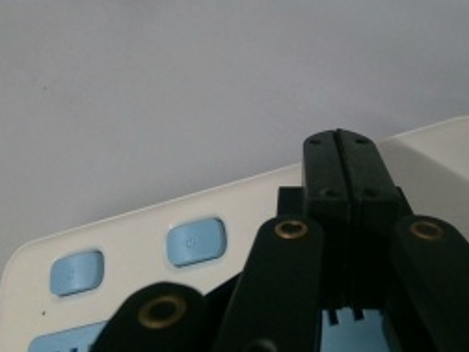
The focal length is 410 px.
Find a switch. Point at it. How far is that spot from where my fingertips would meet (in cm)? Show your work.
Where the fingertips would meet: at (325, 157), depth ≈ 11.2 cm
Switch: at (196, 239), depth ≈ 11.9 cm
Forward = object depth − fingertip depth = 11.9 − 11.2 = 0.7 cm
Right of the fingertips ≈ -3.7 cm
Down from the fingertips ≈ 2.5 cm
Distance = √(forward² + right² + down²) = √(0.7² + (-3.7)² + 2.5²) = 4.5 cm
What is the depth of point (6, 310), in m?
0.130
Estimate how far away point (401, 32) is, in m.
0.155
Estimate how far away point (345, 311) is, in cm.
8.0
